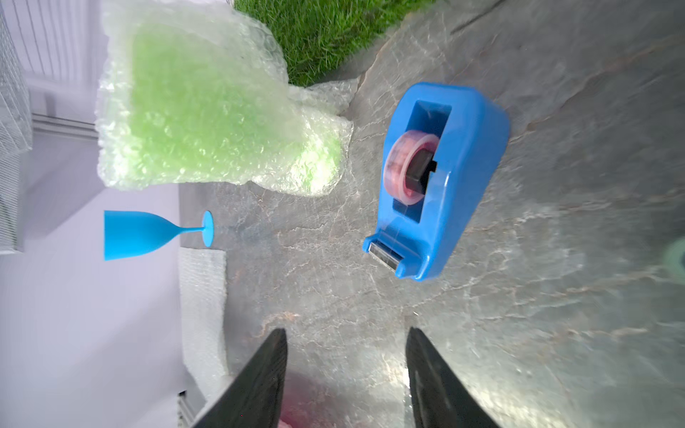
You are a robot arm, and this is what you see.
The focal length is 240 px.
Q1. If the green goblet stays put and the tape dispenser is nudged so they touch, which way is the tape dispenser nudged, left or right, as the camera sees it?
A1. left

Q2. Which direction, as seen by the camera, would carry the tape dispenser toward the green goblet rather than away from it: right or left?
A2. left

